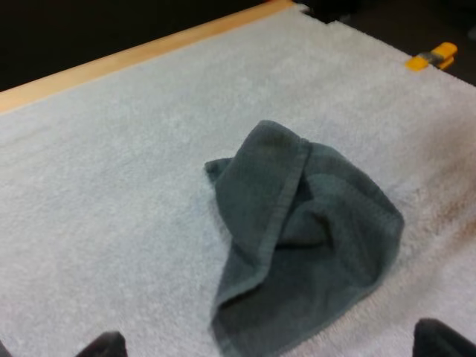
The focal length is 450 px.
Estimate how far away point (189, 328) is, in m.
0.407
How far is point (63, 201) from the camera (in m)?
0.503
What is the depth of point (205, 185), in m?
0.518
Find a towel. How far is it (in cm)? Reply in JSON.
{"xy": [314, 228], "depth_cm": 47.1}
